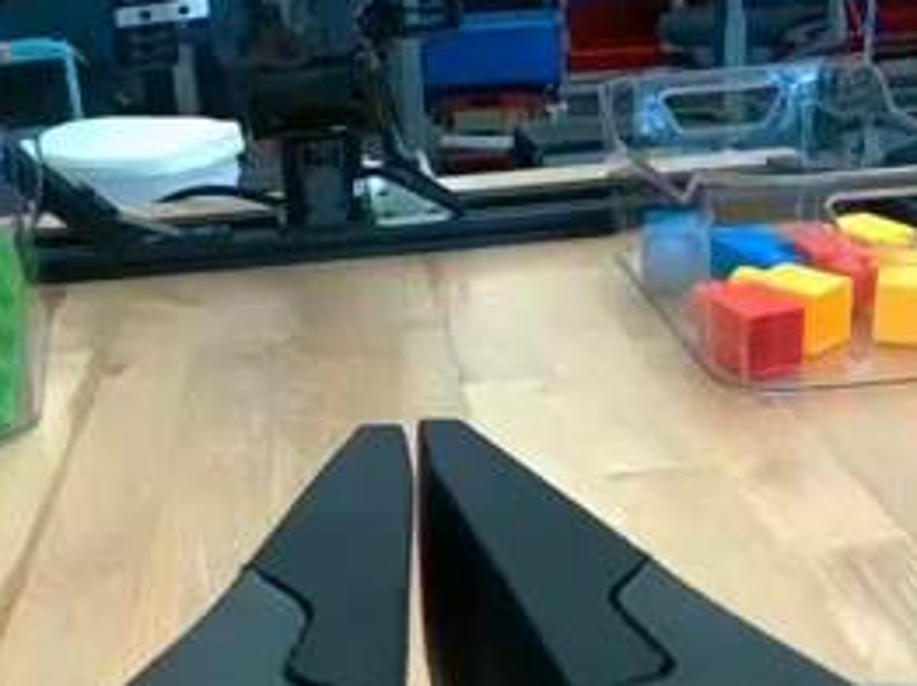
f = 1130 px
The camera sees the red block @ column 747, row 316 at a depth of 52.8 cm.
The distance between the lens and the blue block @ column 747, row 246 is 54.8 cm.
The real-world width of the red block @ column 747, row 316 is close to 4.5 cm.
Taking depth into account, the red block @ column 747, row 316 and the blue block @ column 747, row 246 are 4.0 cm apart.
